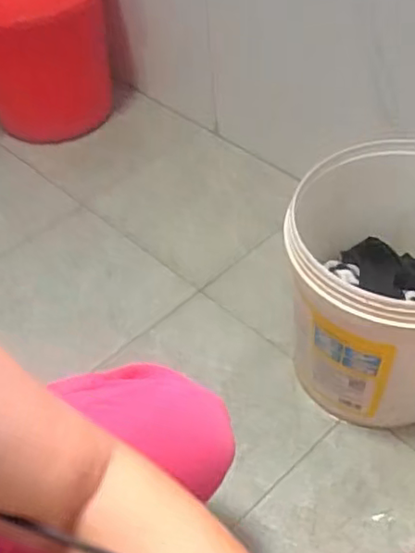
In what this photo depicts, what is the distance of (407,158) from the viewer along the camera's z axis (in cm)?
76.7

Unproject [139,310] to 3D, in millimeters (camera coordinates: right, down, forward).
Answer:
(-104, 54, 957)

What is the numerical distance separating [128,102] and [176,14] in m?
0.21

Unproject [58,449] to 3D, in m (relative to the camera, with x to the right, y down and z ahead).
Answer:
(-0.074, 0.086, 0.303)

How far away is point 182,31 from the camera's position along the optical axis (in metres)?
1.24

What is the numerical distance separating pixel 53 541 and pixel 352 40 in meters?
0.87

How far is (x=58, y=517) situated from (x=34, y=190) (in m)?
0.94

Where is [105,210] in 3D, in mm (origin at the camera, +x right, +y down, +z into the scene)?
(-180, -113, 1122)

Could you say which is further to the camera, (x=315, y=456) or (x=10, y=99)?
(x=10, y=99)

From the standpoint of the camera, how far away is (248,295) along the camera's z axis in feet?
3.05

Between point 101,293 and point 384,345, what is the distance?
1.615 ft

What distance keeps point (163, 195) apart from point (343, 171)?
401mm

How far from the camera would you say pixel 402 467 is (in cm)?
74.8

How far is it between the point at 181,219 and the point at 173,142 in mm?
238

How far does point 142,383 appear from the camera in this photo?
49.4 cm

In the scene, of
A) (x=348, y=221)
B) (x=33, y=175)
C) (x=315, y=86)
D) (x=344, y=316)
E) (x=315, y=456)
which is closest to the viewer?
(x=344, y=316)

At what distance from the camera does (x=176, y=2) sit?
1199mm

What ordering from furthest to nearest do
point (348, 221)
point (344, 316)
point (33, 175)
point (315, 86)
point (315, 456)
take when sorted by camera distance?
point (33, 175) > point (315, 86) > point (348, 221) > point (315, 456) > point (344, 316)

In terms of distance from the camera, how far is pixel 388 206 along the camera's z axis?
844mm

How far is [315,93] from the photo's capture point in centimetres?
108.5

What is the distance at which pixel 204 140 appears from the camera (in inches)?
49.04

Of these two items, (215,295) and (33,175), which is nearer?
(215,295)
